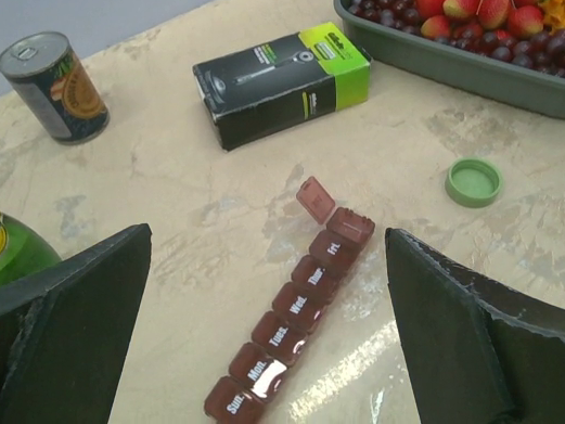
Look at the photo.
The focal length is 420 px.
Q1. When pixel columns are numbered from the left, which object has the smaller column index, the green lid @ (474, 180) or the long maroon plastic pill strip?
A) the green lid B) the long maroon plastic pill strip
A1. B)

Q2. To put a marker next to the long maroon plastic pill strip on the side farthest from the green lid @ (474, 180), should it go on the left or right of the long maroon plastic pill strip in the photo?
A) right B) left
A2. B)

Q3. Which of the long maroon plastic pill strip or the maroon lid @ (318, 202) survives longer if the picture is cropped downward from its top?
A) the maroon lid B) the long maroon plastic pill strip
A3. B)

